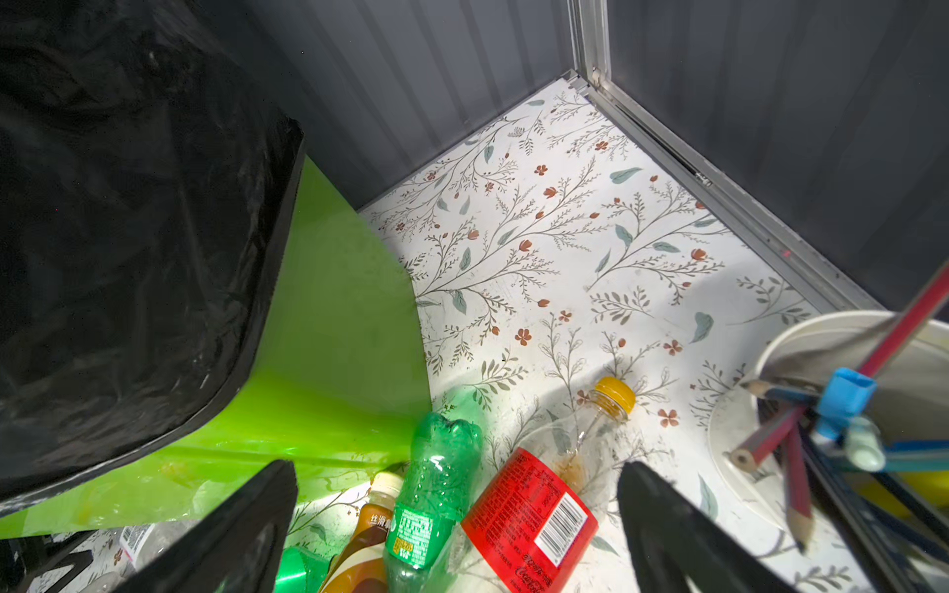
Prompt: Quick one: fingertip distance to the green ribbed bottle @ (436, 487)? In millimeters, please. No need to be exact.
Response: 191 mm.

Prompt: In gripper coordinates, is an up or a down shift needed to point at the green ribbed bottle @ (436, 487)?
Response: Down.

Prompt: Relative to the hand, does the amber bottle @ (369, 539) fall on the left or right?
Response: Left.

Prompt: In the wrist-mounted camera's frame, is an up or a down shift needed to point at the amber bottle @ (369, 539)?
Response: Down.

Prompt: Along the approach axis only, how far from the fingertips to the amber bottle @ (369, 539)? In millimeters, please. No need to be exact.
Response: 94 mm.

